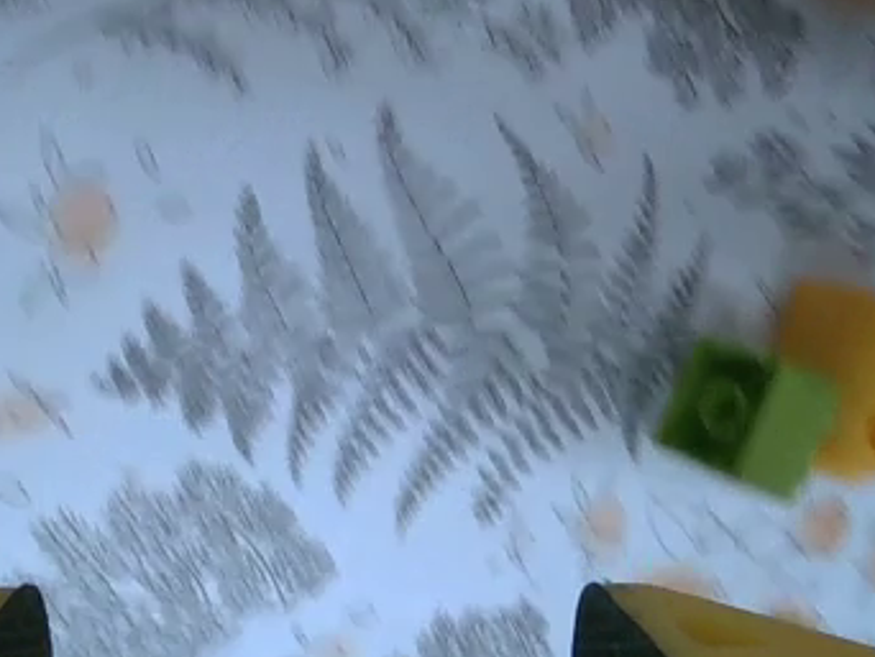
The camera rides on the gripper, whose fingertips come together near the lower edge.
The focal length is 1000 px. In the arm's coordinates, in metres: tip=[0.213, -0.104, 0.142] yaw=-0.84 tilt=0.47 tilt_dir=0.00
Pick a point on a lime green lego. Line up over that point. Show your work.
Lime green lego: pixel (753, 417)
Spot straight below the gripper: (115, 366)
Offset right in the picture: about 0.145 m
Offset up in the picture: about -0.018 m
Picture right, in the arm's axes = (cos(yaw), sin(yaw)) = (cos(-0.84), sin(-0.84)) = (0.667, -0.745)
Picture up, in the arm's axes = (-sin(yaw), cos(yaw)) = (0.745, 0.667)
Move = offset right * picture right + offset up * picture up = 0.145 * (0.667, -0.745) + (-0.018) * (0.745, 0.667) = (0.083, -0.120) m
New position = tip + move = (0.213, -0.104) + (0.083, -0.120) = (0.296, -0.224) m
Distance to move = sqrt(0.083^2 + (-0.120)^2) = 0.146 m
Lined up before the move (within 0.02 m)? 0.146 >= 0.02, so no
